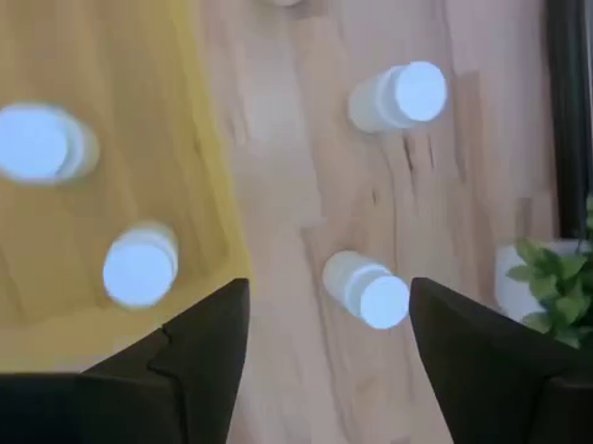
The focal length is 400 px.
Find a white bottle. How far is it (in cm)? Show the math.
Position in the image: (372, 294)
Endpoints: (350, 312), (382, 266)
Size in the image = √((382 − 350)² + (312 − 266)²) = 56 px
Actual size ≈ 3.8 cm
Distance from the camera = focal length × actual size / size in the image = 400 × 3.8 / 56 = 27.1 cm
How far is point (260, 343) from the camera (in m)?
0.313
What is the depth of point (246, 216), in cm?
29.6
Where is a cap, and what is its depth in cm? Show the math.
Position in the image: (421, 86)
Endpoints: (420, 62), (420, 121)
Size in the image = 121 − 62 = 59 px
Actual size ≈ 3.5 cm
Distance from the camera = focal length × actual size / size in the image = 400 × 3.5 / 59 = 23.7 cm
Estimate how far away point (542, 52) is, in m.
0.340
